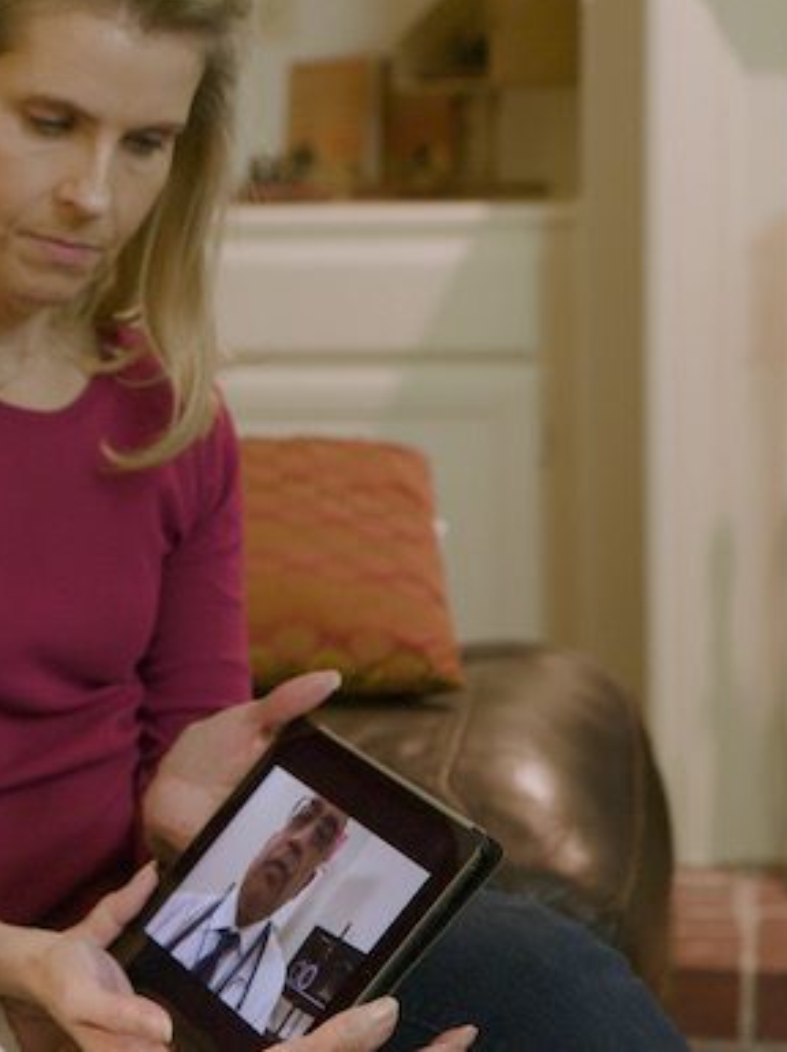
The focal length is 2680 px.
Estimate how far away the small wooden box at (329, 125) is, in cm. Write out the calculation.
Opposite edges: (336, 57), (336, 196)
Physical size ≈ 20.8 cm
Size in the image = 196 − 57 = 139 px
Depth = focal length × physical size / size in the image = 2680 × 20.8 / 139 = 401.0 cm
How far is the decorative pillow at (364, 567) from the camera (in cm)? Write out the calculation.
Opposite edges: (351, 438), (351, 698)
Physical size ≈ 24.7 cm
Size in the image = 698 − 438 = 260 px
Depth = focal length × physical size / size in the image = 2680 × 24.7 / 260 = 254.6 cm
